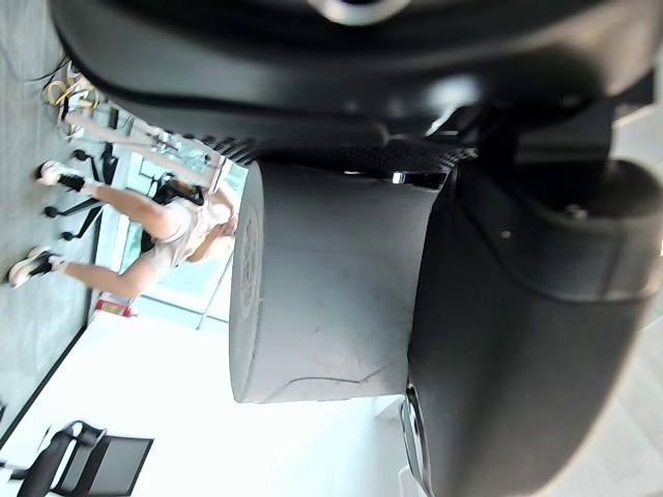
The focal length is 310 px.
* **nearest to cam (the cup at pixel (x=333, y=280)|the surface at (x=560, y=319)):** surface at (x=560, y=319)
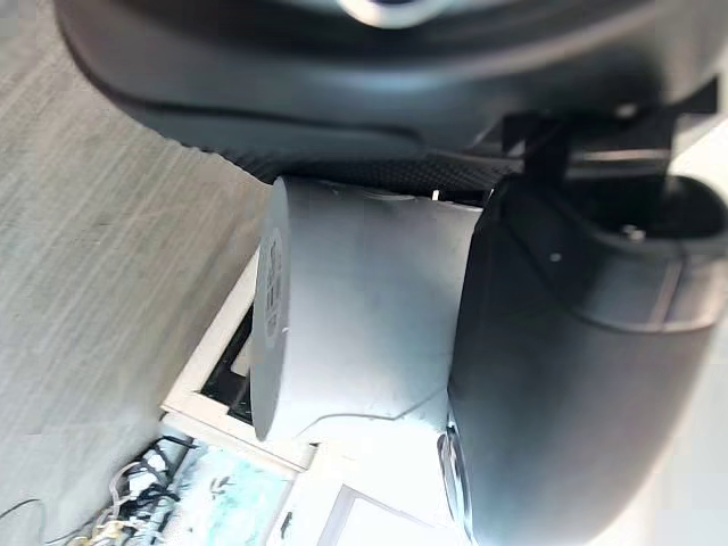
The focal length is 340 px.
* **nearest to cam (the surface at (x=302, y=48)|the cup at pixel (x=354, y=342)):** surface at (x=302, y=48)
